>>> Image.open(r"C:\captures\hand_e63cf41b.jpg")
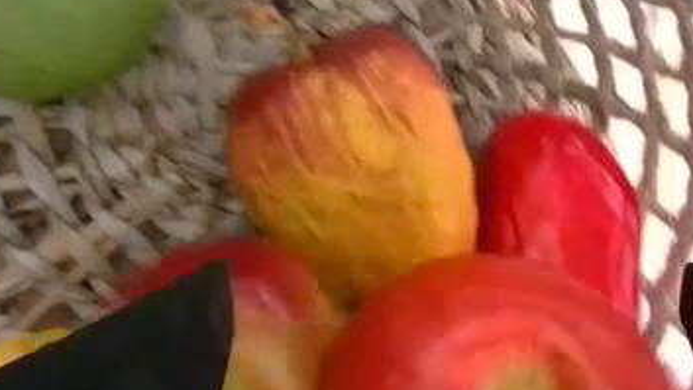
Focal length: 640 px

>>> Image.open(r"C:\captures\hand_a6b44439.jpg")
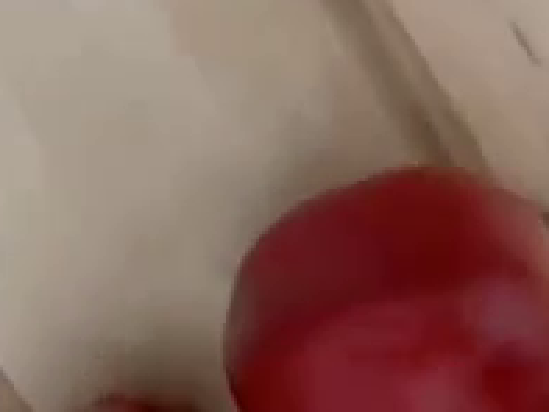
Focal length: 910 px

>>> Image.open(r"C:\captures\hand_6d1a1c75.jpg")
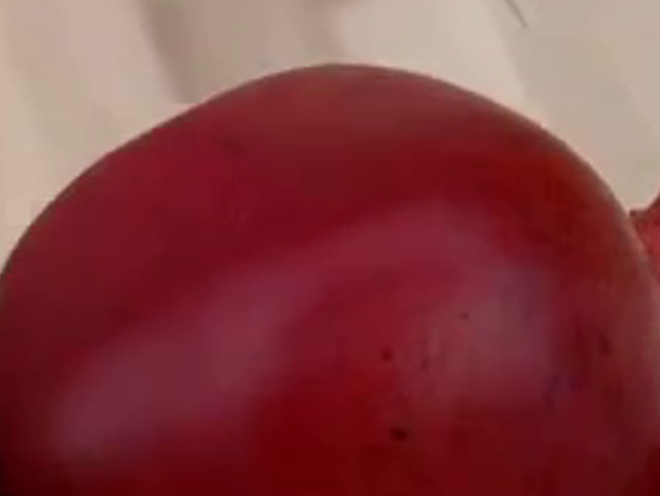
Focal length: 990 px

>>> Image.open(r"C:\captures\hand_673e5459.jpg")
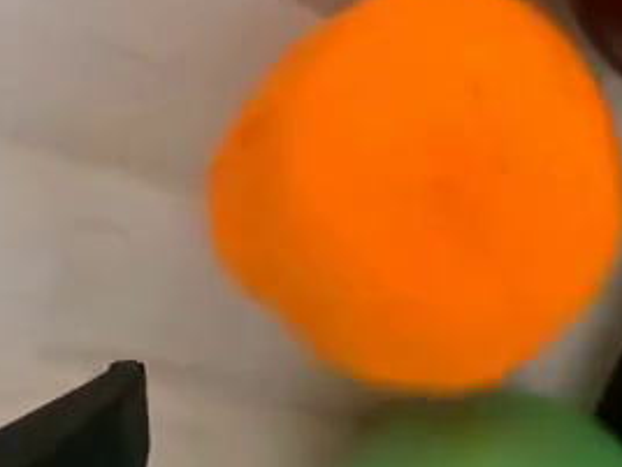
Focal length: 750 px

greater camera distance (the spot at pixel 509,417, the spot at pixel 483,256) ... spot at pixel 509,417
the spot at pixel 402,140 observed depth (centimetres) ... 11.5
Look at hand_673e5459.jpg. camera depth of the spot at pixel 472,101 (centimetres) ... 11.5
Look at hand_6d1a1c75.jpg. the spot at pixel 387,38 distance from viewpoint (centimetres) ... 27.8
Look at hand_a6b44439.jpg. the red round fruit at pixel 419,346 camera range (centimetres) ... 17.4
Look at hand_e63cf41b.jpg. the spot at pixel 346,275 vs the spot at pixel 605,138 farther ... spot at pixel 605,138
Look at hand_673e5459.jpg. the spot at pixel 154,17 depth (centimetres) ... 15.9
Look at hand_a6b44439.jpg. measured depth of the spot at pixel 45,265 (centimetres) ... 24.5
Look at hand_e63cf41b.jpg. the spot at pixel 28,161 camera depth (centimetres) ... 21.7
